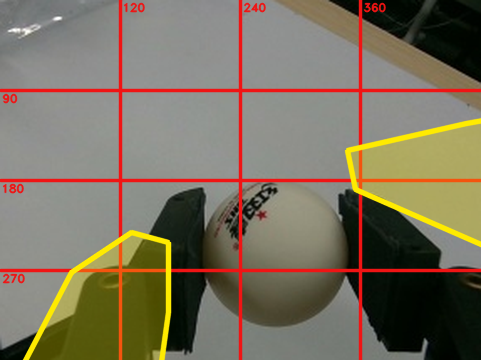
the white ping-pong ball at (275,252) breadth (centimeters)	3.7
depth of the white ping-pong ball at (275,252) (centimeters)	8.4
